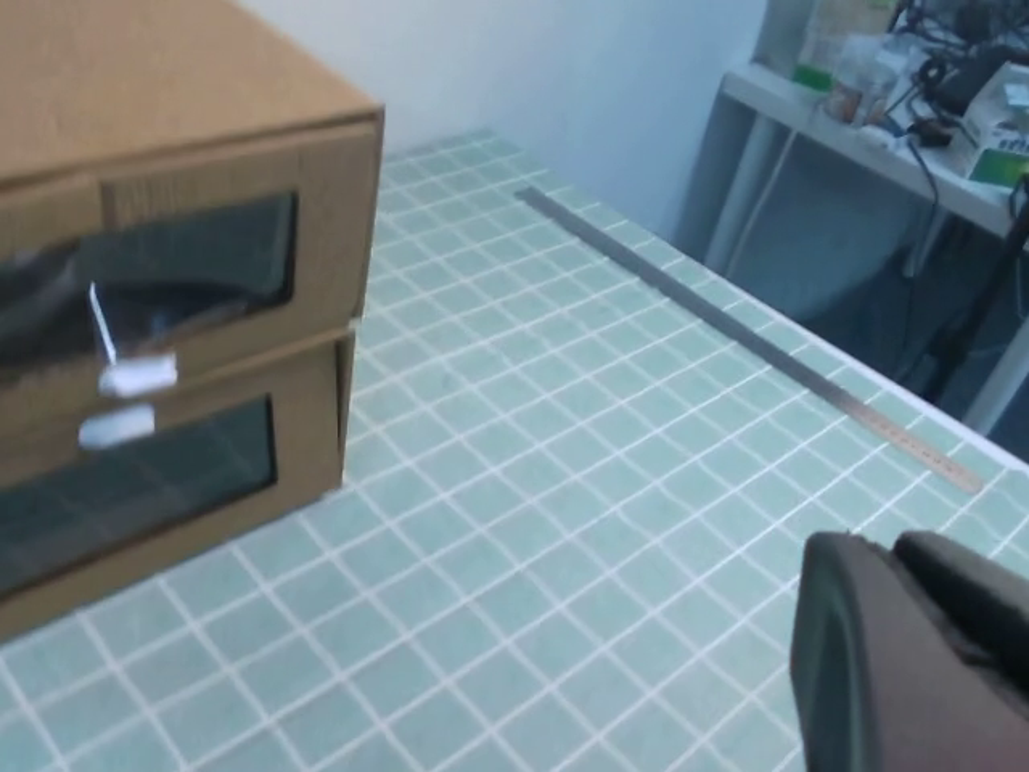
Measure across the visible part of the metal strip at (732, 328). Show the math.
Real size ≈ 51.0 cm
Edges: (521, 190), (980, 490)
Apparent size = √((980 − 521)² + (490 − 190)²) = 548 px
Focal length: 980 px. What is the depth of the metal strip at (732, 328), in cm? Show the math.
Depth = focal length × real size / apparent size = 980 × 51.0 / 548 = 91.2 cm
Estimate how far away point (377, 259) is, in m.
0.871
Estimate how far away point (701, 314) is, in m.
0.882
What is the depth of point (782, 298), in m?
1.874
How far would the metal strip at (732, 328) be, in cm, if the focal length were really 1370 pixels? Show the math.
Depth = focal length × real size / apparent size = 1370 × 51.0 / 548 = 127.5 cm
